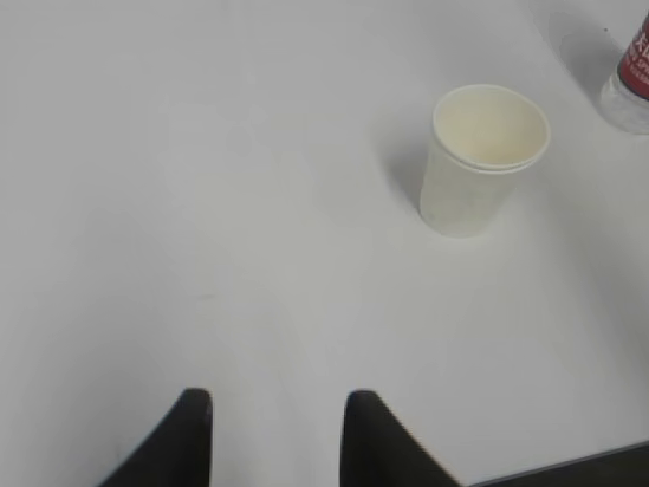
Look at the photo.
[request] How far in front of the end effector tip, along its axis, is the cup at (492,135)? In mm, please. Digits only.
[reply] 297
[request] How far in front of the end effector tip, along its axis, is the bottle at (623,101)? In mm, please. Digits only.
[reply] 358
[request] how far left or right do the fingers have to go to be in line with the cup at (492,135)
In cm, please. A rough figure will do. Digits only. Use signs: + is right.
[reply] 14
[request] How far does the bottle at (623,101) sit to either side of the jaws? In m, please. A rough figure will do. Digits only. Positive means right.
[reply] 0.26
